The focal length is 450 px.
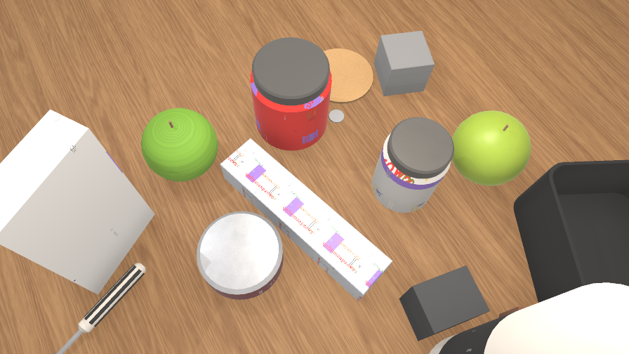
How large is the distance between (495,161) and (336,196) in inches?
6.80

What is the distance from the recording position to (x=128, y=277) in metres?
0.450

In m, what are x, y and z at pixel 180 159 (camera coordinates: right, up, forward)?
(-0.136, 0.018, 0.458)

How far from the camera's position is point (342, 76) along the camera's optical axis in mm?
582

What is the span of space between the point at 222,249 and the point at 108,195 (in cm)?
11.6

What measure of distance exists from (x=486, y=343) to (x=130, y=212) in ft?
1.105

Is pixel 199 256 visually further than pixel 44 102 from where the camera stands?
No

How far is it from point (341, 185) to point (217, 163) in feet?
0.480

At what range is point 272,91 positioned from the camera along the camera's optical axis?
444mm

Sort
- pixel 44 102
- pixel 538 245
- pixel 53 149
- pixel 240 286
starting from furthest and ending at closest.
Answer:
pixel 44 102 > pixel 538 245 > pixel 240 286 > pixel 53 149

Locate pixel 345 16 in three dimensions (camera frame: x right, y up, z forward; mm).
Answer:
(43, 224, 633)

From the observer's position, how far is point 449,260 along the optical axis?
0.485 meters

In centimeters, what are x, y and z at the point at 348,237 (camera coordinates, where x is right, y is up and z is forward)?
(3.4, -6.0, 45.4)

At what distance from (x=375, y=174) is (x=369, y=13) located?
0.269m

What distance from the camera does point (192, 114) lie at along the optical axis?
0.475m

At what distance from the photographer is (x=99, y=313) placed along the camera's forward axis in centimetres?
43.5

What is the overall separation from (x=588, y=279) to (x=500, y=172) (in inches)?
5.84

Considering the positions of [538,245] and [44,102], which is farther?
[44,102]

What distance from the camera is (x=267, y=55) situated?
18.25 inches

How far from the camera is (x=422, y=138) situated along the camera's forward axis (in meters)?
0.433

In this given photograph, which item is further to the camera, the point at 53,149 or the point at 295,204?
the point at 295,204

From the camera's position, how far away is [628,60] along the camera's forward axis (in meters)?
0.617

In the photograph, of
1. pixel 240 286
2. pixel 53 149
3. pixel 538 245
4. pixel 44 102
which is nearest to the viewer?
pixel 53 149
